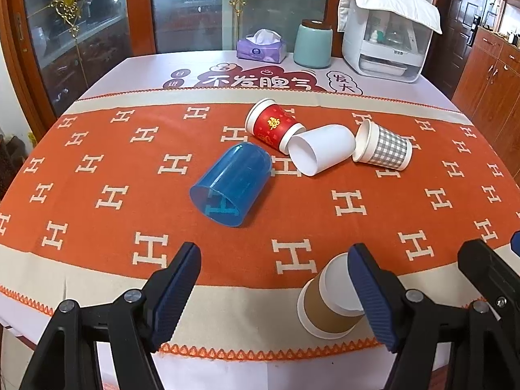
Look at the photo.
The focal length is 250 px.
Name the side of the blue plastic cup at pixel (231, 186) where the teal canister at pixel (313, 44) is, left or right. Right
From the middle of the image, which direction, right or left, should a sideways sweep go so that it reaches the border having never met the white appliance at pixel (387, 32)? Left
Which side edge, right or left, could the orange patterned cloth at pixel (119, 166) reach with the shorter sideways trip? Left
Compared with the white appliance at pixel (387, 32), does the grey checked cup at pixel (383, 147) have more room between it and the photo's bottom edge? No
